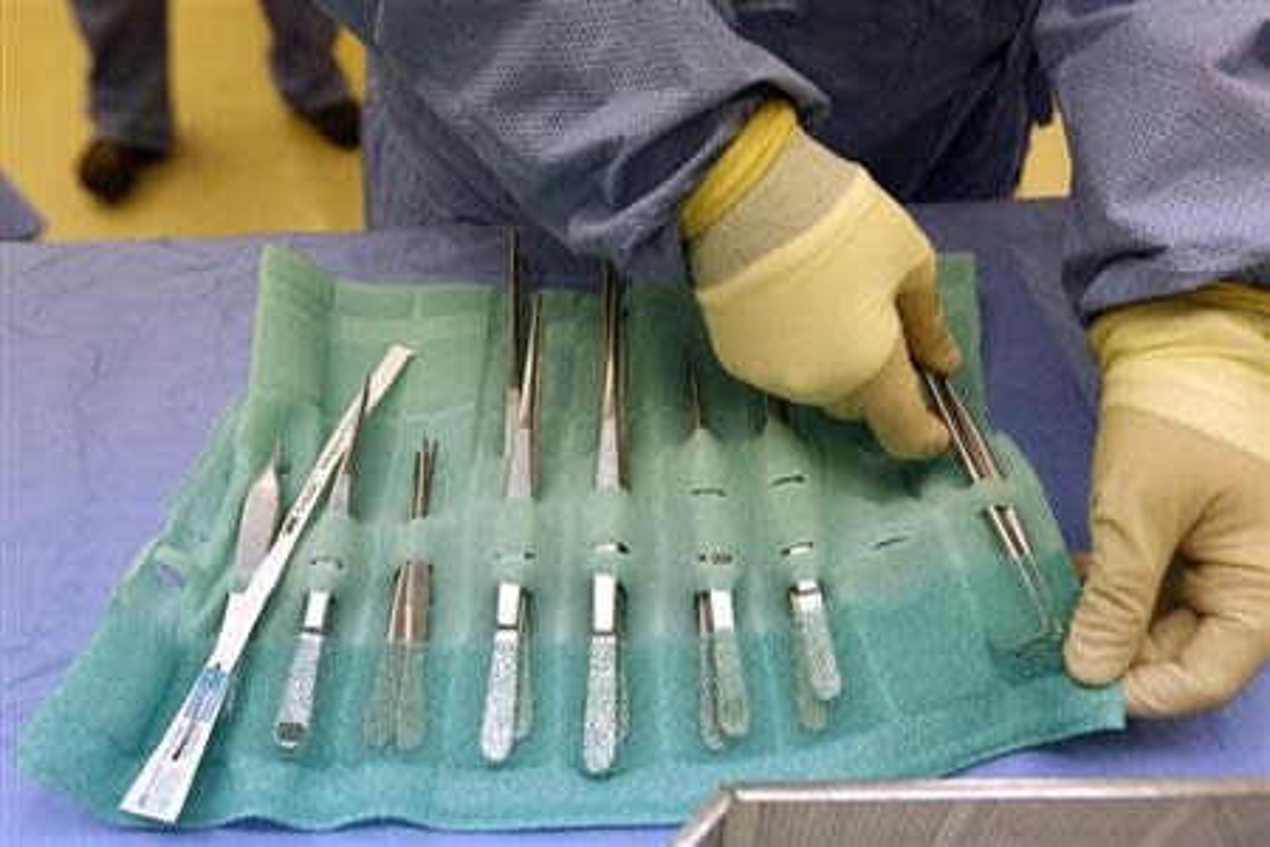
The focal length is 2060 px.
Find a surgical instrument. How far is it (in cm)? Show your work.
Location: (509, 591)
Endpoints: (503, 760), (515, 235)
Span in the image = sqrt((515 - 503)^2 + (760 - 235)^2) = 525 px
Real span ≈ 20.6 cm
Depth = focal length * real span / span in the image = 2060 * 20.6 / 525 = 80.8 cm
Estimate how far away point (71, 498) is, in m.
0.917
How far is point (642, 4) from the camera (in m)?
0.797
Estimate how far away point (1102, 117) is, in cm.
86.0
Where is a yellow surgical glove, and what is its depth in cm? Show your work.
Location: (817, 283)
Endpoints: (729, 148), (929, 453)
Span in the image = sqrt((929 - 729)^2 + (453 - 148)^2) = 365 px
Real span ≈ 14.7 cm
Depth = focal length * real span / span in the image = 2060 * 14.7 / 365 = 83.0 cm
